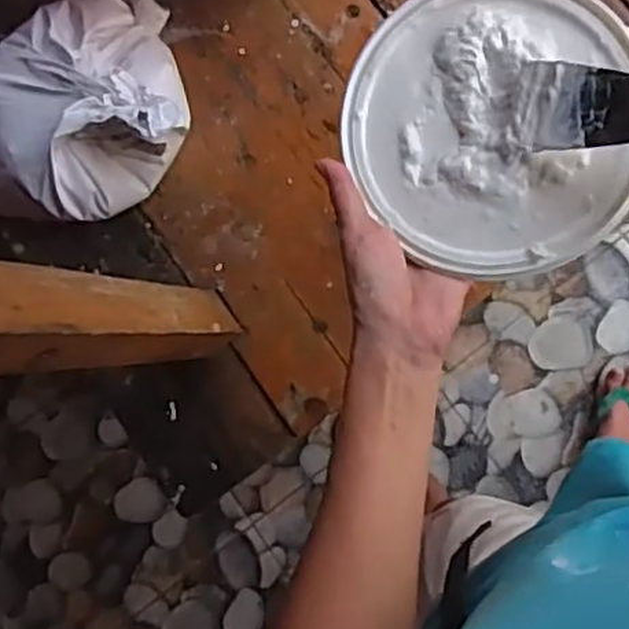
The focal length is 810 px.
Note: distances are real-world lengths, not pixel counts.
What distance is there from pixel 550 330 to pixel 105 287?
0.979 m

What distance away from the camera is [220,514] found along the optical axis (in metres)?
1.474

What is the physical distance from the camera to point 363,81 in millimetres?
481

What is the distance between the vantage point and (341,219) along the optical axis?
46.6cm

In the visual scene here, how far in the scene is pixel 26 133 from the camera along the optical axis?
0.670 metres

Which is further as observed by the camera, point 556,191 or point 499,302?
point 499,302

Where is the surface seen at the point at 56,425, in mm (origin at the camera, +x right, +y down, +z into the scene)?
(-456, 192, 1524)

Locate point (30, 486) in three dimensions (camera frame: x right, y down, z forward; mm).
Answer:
(-501, 301, 1534)

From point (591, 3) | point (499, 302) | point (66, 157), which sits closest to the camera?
point (591, 3)

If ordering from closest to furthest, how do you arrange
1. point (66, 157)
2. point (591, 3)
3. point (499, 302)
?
point (591, 3) < point (66, 157) < point (499, 302)

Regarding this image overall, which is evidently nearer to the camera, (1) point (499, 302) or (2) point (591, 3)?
(2) point (591, 3)

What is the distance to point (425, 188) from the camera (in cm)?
46.6

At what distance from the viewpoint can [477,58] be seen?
45.3cm

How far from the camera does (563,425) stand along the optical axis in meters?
1.319

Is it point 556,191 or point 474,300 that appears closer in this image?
point 556,191

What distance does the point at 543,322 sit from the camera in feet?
4.384

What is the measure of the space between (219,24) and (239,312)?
10.21 inches

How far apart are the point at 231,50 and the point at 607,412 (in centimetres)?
85.3

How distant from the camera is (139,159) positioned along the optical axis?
667 mm

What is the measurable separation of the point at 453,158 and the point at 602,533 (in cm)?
21.4

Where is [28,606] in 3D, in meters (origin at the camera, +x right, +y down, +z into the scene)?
(-0.503, 0.512, 1.551)

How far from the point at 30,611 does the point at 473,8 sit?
1.428 m

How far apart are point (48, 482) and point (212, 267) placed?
97.8 cm
